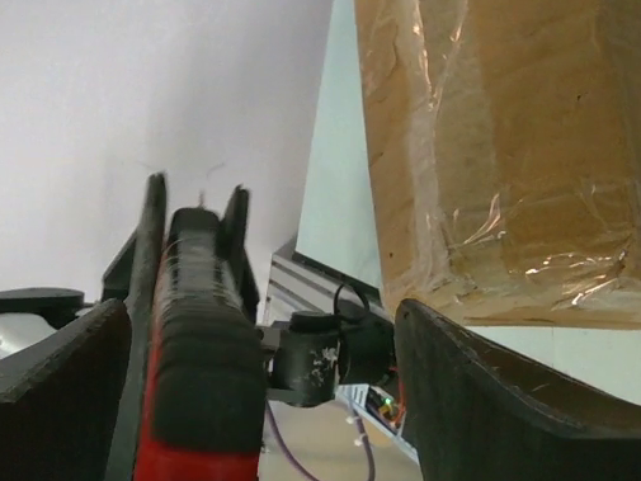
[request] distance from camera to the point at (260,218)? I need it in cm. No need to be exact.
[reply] about 85 cm
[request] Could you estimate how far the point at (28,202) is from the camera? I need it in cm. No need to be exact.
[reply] about 68 cm
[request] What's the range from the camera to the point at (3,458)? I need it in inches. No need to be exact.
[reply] about 3 in
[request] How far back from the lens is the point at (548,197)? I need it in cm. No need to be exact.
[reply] about 20 cm
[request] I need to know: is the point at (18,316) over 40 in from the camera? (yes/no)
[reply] no
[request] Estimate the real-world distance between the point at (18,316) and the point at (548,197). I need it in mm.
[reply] about 434 mm
